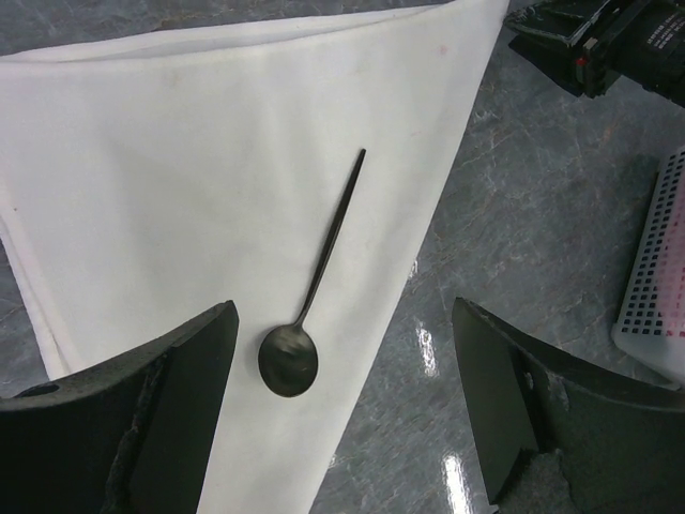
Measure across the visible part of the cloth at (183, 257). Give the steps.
Physical span ~ 29.5 cm
Endpoints: (10, 257), (414, 257)
Apparent span = 414 - 10 = 404 px
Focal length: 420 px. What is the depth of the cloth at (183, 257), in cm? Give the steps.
Depth = focal length * physical span / apparent span = 420 * 29.5 / 404 = 30.7 cm
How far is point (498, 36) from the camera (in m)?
0.428
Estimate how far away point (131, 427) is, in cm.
7.8
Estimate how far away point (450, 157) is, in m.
0.400
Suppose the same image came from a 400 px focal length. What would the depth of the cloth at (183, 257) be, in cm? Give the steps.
Depth = focal length * physical span / apparent span = 400 * 29.5 / 404 = 29.2 cm
